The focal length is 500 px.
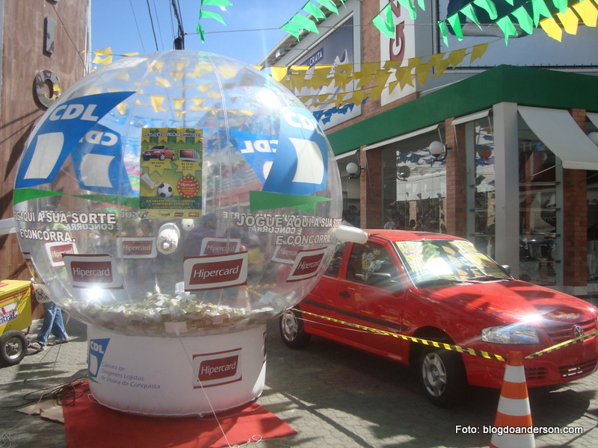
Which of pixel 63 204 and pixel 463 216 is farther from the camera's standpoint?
pixel 463 216

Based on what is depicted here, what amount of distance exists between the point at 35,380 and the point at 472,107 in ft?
30.4

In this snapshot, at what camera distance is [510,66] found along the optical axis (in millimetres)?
9930

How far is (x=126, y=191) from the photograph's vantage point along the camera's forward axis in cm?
374

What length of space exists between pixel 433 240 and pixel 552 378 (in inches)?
93.7

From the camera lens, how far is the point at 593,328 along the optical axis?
513cm

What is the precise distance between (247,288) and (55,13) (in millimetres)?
9144

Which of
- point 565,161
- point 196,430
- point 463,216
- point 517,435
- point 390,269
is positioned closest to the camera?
point 517,435

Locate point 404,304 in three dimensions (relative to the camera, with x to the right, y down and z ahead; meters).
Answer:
(1.18, 0.90, 5.63)

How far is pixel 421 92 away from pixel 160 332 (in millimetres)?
10486

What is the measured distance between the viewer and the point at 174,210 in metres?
3.74

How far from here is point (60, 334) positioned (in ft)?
25.5

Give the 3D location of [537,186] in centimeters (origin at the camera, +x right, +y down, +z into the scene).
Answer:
(504, -80, 1065)

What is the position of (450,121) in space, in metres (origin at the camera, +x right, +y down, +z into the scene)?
(3.41, -2.31, 11.37)

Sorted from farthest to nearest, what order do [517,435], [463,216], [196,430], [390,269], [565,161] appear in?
[463,216] → [565,161] → [390,269] → [196,430] → [517,435]

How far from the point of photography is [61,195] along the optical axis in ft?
12.7

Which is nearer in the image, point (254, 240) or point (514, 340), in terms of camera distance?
point (254, 240)

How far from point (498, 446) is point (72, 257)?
3456 millimetres

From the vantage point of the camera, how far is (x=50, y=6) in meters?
10.1

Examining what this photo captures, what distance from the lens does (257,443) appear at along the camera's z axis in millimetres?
4184

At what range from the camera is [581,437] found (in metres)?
4.45

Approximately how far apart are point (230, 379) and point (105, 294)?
1.36 metres
